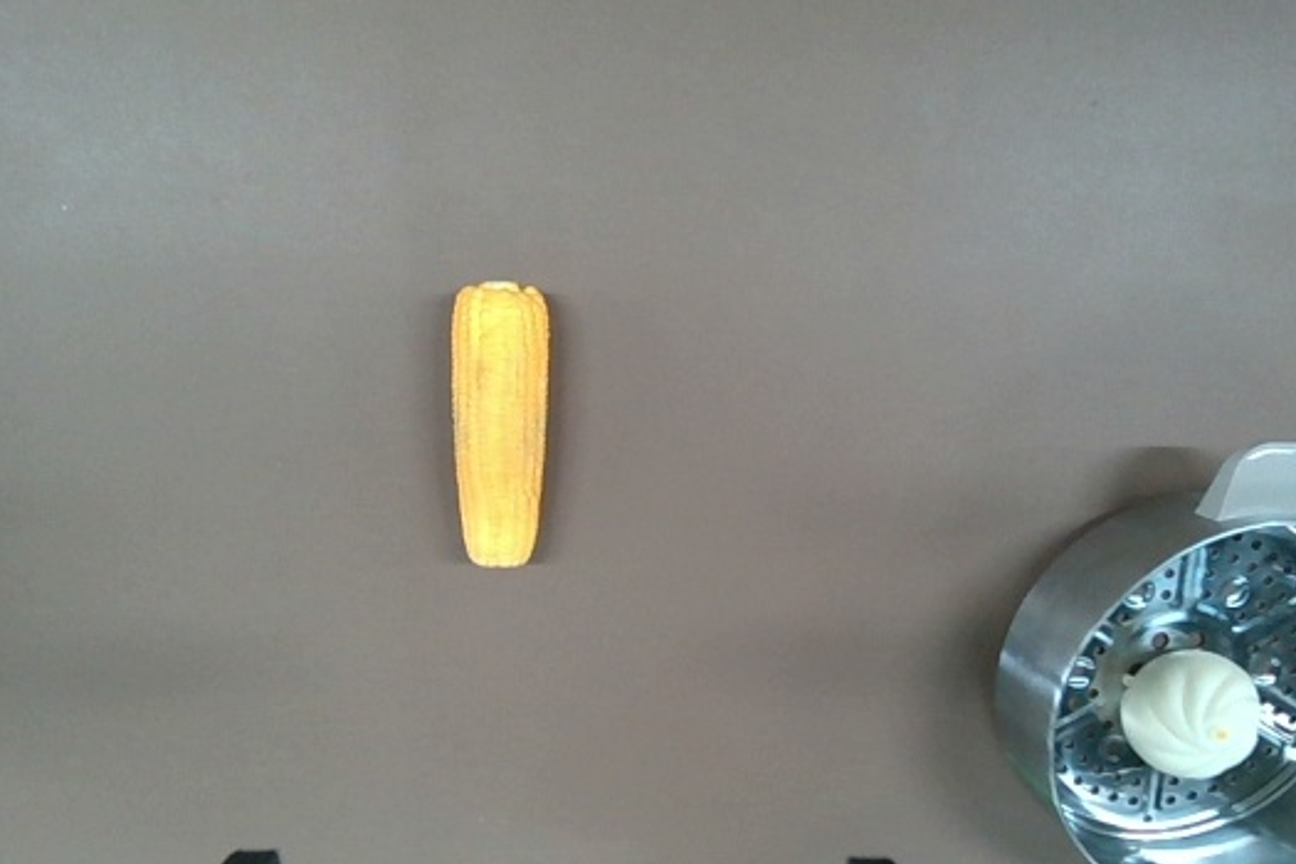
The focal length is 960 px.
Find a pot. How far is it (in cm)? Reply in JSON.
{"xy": [1247, 571], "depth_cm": 58.1}
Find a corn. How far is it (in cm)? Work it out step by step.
Location: (499, 319)
Endpoints: (499, 282), (499, 566)
Span in pixels = 566 - 282 = 284 px
Actual span ≈ 15.3 cm
Distance = focal length * actual span / span in pixels = 960 * 15.3 / 284 = 51.7 cm
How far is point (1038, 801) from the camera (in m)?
0.624
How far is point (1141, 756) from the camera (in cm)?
58.6
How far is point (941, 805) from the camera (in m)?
0.621
